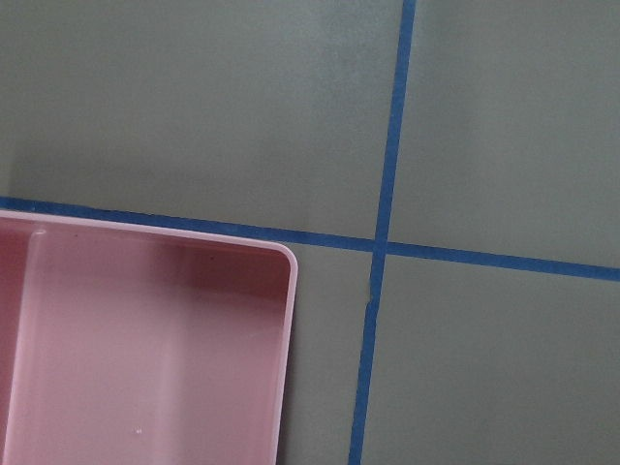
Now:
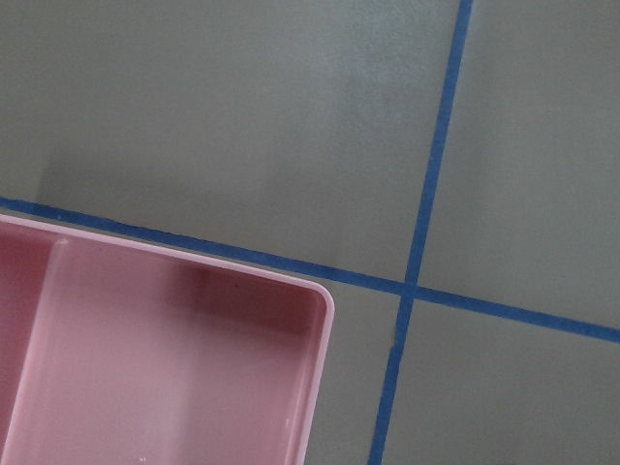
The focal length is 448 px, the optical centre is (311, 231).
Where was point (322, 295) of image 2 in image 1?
[285, 255]
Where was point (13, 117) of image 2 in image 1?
out of view
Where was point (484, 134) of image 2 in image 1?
[442, 86]
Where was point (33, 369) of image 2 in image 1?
[25, 357]
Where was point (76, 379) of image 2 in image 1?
[67, 362]
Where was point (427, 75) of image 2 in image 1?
[381, 32]
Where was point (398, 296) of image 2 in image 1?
[370, 253]
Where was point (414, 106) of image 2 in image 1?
[370, 64]
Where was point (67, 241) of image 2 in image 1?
[43, 231]
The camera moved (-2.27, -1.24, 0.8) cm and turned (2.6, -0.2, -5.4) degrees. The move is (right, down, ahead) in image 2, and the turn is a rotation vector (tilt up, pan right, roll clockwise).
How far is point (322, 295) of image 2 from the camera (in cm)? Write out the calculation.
Match in image 1: (285, 255)
Lens distortion: small
With the camera's turn undone = (285, 255) rotated by (-2.6, 0.2, 5.4) degrees = (283, 273)
Disparity in x = 283 - 322 = -39 px
Pixels from centre = 283 - 311 = -28 px
Depth = (focal length * move right - pixels from centre * move ahead) / disparity = (448 * (-2.27) - (-28) * 0.8) / (-39) = (-1016.96 - (-22.4)) / (-39) = -994.56 / (-39) = 25.5 cm
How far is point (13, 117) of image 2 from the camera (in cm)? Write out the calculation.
Match in image 1: out of view, so can't triangulate
Depth: about 38.1 cm
